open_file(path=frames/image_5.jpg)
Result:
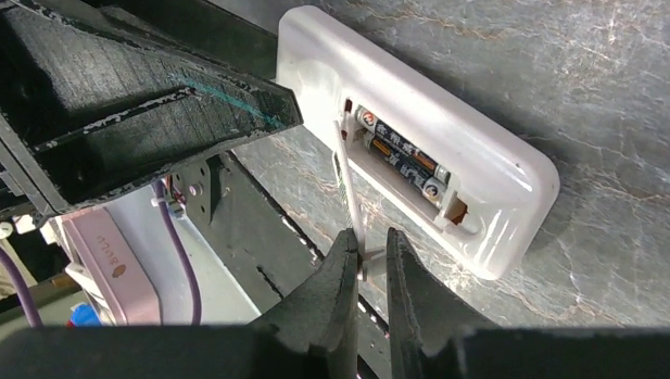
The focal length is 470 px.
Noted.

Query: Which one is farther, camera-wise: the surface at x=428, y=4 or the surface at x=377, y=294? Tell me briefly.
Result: The more distant is the surface at x=428, y=4.
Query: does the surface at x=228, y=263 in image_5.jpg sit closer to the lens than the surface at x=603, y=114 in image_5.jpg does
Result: no
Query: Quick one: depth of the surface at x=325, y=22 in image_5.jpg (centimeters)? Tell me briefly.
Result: I'd say 17.9 centimetres.
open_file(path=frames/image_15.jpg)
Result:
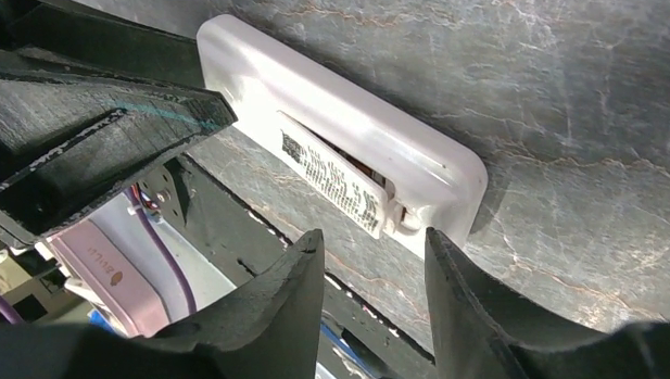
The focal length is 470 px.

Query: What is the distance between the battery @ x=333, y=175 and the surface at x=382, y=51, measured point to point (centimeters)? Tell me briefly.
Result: 4.5 centimetres
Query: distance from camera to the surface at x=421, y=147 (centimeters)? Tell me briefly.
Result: About 14.1 centimetres.
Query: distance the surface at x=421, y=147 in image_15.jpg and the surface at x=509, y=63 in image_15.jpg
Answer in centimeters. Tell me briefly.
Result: Close to 3.5 centimetres.
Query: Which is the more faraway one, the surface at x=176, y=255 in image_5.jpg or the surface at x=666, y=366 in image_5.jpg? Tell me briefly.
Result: Farther: the surface at x=176, y=255 in image_5.jpg
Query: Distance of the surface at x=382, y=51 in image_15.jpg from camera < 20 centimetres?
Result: yes
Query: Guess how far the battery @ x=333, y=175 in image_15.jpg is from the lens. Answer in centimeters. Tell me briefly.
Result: It's 16.4 centimetres away.
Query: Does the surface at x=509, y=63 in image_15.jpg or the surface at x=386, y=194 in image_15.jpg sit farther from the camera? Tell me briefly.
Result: I'd go with the surface at x=386, y=194 in image_15.jpg.
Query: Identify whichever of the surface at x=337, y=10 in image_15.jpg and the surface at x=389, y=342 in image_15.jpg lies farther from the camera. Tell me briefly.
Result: The surface at x=389, y=342 in image_15.jpg is deeper.
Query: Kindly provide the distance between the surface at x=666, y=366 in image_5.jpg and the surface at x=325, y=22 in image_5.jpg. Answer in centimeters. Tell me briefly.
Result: About 16.9 centimetres apart.
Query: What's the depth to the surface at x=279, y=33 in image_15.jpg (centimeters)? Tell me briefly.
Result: Roughly 18.3 centimetres.
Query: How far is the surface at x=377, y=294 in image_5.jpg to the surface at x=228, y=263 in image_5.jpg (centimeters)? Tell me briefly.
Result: I get 30.4 centimetres.
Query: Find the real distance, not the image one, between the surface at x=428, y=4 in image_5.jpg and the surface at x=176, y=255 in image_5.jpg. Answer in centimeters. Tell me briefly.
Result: Just about 43.2 centimetres.
